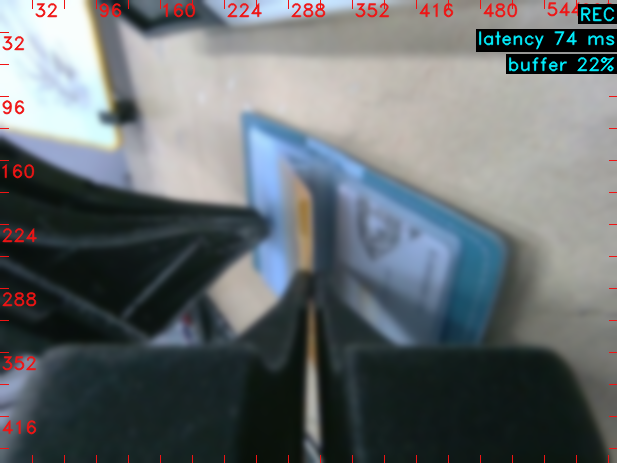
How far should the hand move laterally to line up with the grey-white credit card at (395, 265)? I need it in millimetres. 29 mm to the right
